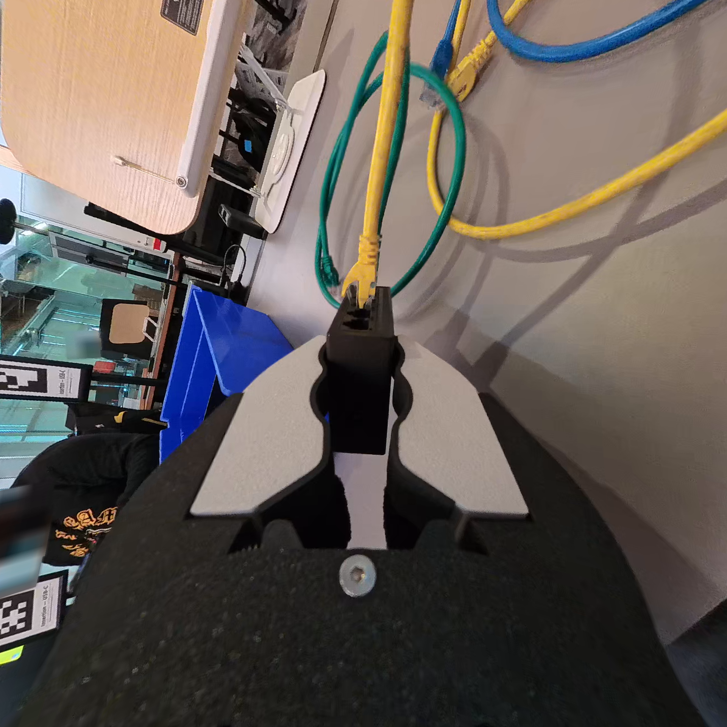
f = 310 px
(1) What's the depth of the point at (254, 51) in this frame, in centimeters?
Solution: 448.9 centimeters
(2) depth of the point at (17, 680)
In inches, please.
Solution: 84.8 inches
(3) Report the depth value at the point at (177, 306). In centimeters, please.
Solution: 223.5 centimeters
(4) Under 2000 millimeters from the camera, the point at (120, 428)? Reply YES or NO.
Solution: YES
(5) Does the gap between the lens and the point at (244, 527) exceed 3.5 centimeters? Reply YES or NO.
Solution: YES
